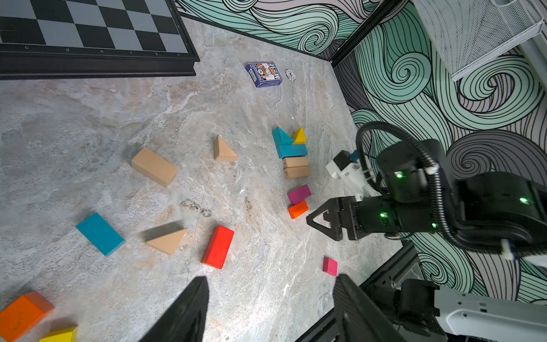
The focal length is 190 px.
<question>If the photo is rotated 180 degrees, on which side of the teal wedge seen at (281, 136) does the loose tan bar seen at (154, 166) appear, right or left?
(A) right
(B) left</question>
<answer>(A)</answer>
<question>If a portrait-mode effect kept the foreground crisp and blurred the background, which of the teal bar seen at (100, 234) or the yellow wedge seen at (299, 136) would end up sharper?
(A) the teal bar
(B) the yellow wedge</question>
<answer>(A)</answer>
<question>From the camera's view, to which side is the yellow wedge seen at (299, 136) displaced from the gripper, left or right?
(A) left
(B) right</question>
<answer>(B)</answer>
<question>Would a coin placed midway between the teal bar seen at (100, 234) and the yellow wedge seen at (299, 136) be on the left of the yellow wedge seen at (299, 136) in the photo?
(A) no
(B) yes</question>
<answer>(B)</answer>
<question>Relative to the loose tan bar seen at (154, 166), is steering to the right a move toward or away from it?
(A) away from
(B) toward</question>
<answer>(A)</answer>
<question>Should a person facing the camera turn left to look at the teal bar seen at (100, 234)?
(A) no
(B) yes</question>
<answer>(A)</answer>
